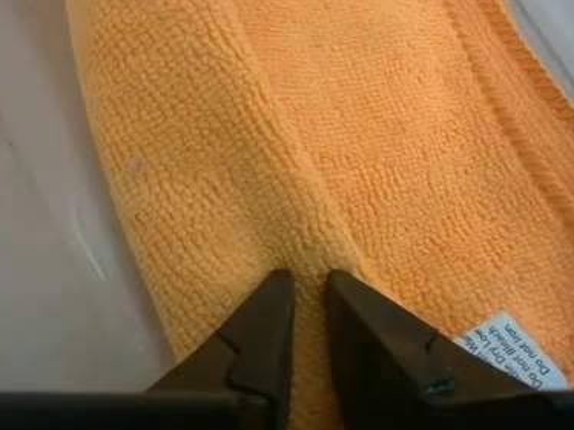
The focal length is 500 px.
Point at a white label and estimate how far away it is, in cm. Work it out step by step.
Pixel: (516, 352)
Opposite edges: (477, 327), (564, 376)
Size in pixels = √((564 − 477)² + (376 − 327)²) = 100 px
Physical size ≈ 2.5 cm
Distance from the camera = focal length × physical size ÷ size in pixels = 500 × 2.5 ÷ 100 = 12.5 cm
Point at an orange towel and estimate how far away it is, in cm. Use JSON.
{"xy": [304, 255], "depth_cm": 10.4}
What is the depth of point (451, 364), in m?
0.07
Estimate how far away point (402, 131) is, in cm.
13.4
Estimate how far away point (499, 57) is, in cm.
14.7
